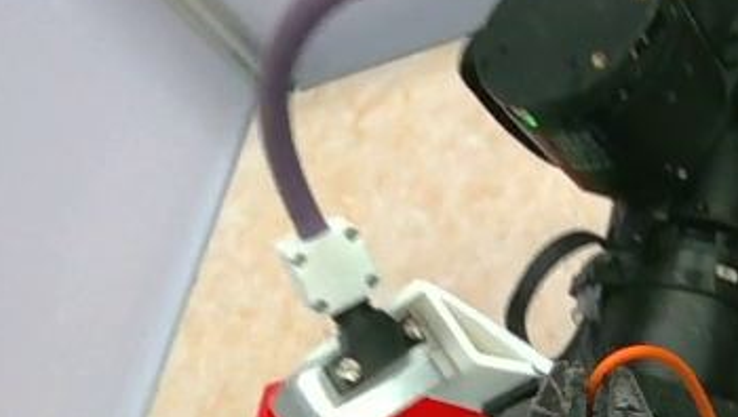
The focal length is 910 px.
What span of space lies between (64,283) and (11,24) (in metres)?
0.227

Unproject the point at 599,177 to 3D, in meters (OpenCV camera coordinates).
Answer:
(0.065, -0.009, 0.253)

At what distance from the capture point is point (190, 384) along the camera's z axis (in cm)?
84.2

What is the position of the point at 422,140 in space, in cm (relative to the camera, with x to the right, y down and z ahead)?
(5.3, -6.2, 85.0)

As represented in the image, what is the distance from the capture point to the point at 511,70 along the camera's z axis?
9.64 inches

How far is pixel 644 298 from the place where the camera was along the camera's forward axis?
25.6cm

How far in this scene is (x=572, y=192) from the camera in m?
0.699

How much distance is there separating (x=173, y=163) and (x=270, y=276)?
195mm

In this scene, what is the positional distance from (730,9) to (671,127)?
0.155 feet

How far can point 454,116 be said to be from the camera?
2.769 ft

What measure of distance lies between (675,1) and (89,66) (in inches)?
30.84

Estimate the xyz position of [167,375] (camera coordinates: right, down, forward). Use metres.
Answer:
(-0.172, 0.151, 0.868)

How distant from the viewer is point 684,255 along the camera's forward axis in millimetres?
258

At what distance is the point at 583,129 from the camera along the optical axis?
0.235 m

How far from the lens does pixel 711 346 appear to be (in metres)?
0.244

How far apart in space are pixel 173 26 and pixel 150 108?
0.346 ft

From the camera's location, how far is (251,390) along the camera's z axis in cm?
78.8
